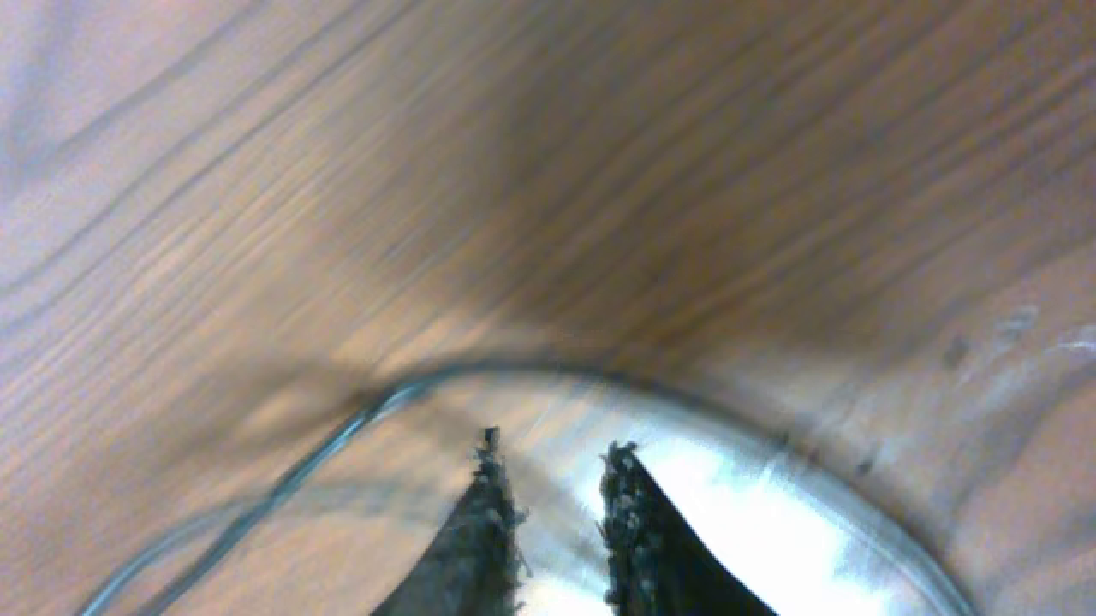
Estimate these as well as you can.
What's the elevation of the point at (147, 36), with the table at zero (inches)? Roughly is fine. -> 0 inches
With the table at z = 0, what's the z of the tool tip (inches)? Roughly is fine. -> 2 inches
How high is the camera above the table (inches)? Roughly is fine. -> 5 inches
